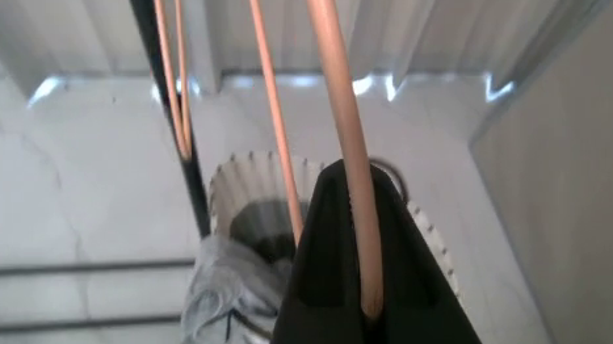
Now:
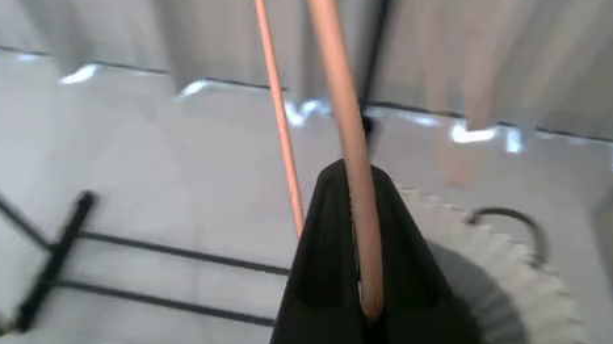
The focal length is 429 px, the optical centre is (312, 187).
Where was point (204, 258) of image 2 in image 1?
[89, 269]
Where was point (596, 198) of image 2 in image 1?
[471, 129]
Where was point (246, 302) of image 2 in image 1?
[144, 305]
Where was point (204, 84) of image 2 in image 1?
[57, 82]
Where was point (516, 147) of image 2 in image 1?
[394, 93]
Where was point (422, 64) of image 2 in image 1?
[283, 25]
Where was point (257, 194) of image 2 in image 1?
[138, 190]
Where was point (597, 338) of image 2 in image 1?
[488, 257]
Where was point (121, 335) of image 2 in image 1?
out of view
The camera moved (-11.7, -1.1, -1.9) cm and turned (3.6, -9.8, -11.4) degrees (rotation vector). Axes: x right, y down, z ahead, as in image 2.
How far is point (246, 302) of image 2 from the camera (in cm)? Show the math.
Match in image 1: (144, 305)
Lens distortion: small
Without the rotation = (144, 305) rotated by (-3.6, 9.8, 11.4) degrees = (200, 300)
Parallax in x = 200 − 246 = -46 px
Pixels from centre = 200 − 312 = -112 px
Depth = (focal length × move right − pixels from centre × move ahead) / parallax = (429 × (-11.7) − (-112) × (-1.9)) / (-46) = (-5019.3 − 212.8) / (-46) = -5232.1 / (-46) = 113.7 cm
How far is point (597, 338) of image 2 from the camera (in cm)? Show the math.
Match in image 1: (488, 257)
Lens distortion: too large to triangulate
Estimated depth ≈ 113.4 cm
